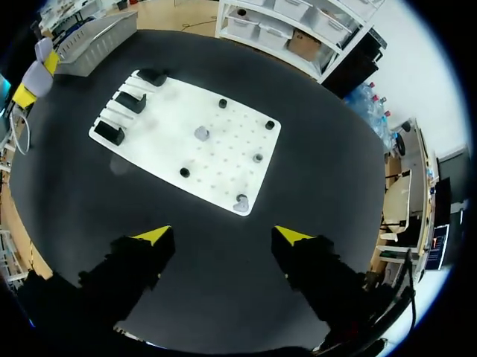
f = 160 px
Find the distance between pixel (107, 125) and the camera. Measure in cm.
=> 17.4 cm
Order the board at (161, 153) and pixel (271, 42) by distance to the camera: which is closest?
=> the board at (161, 153)
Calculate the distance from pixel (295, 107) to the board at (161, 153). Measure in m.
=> 0.243 m
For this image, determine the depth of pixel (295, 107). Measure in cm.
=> 25.9 cm
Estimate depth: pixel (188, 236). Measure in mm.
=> 192 mm
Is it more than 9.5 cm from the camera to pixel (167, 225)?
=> yes
